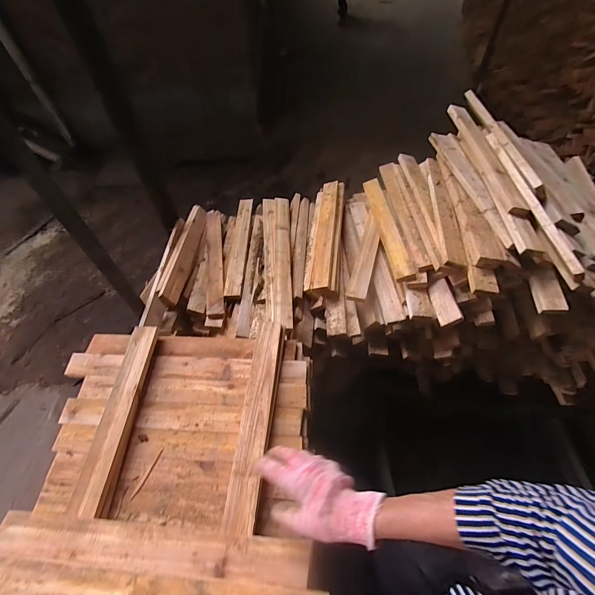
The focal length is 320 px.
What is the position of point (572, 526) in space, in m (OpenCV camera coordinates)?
(0.206, 0.172, 0.239)

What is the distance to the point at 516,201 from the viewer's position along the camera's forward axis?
782mm

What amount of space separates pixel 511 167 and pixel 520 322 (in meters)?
0.418

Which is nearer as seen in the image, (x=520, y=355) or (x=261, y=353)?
(x=261, y=353)

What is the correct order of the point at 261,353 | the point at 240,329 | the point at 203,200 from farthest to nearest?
1. the point at 203,200
2. the point at 240,329
3. the point at 261,353

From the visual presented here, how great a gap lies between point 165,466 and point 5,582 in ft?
0.788

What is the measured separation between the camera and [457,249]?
0.788 metres

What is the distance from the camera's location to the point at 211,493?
571mm

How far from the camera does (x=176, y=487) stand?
57.8 cm

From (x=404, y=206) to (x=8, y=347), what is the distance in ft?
6.138

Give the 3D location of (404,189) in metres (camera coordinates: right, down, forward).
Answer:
(0.342, -0.346, 1.019)

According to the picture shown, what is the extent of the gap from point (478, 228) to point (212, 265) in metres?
0.779

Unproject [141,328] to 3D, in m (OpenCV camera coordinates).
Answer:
(-0.359, 0.072, 0.735)

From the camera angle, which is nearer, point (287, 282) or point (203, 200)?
point (287, 282)

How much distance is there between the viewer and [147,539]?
490mm

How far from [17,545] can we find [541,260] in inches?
44.59

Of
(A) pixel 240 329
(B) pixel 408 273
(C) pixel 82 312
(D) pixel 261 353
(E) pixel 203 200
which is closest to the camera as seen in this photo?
(D) pixel 261 353

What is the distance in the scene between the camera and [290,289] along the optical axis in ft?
3.046

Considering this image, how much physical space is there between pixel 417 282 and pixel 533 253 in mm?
250

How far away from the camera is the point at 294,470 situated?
0.438 m

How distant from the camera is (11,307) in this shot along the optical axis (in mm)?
1639

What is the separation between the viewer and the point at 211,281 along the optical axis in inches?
40.57
